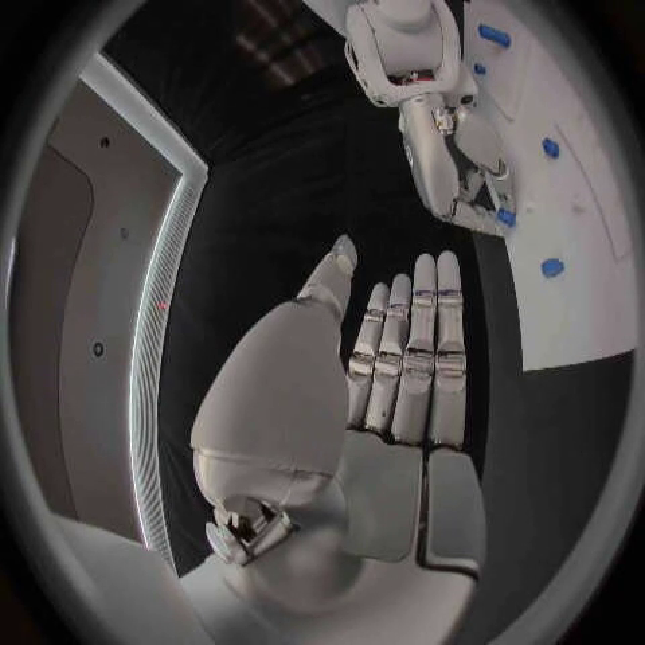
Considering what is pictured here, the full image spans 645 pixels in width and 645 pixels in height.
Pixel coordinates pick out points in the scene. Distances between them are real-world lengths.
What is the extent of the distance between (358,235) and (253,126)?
114.3cm

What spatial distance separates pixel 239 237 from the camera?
90.1cm

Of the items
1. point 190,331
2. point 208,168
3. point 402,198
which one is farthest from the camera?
point 208,168

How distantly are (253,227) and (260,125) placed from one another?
2.472 ft

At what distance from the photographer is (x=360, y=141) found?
76.4 centimetres

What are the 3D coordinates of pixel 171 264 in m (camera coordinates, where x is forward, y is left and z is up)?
(1.094, 1.209, 0.368)

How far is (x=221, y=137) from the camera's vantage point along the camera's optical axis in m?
1.021

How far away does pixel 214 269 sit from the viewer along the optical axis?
0.922m

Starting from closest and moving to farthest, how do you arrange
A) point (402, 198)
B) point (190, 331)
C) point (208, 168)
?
point (402, 198) → point (190, 331) → point (208, 168)

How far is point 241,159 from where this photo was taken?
1.121m

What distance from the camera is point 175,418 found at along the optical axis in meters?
0.800

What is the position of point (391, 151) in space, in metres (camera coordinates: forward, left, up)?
(0.689, -0.315, 0.655)

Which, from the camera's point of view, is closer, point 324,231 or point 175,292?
point 324,231

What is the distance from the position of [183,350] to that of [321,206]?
3.272ft

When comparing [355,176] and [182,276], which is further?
[182,276]

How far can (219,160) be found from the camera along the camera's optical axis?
4.003ft

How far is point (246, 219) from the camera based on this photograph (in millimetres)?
917

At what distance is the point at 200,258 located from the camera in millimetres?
1007

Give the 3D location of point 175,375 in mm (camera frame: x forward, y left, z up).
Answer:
(866, 914, -258)

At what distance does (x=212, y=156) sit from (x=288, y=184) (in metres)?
1.053

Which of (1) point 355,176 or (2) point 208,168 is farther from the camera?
(2) point 208,168

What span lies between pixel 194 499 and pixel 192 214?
1693 mm

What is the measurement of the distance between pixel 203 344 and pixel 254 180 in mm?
853
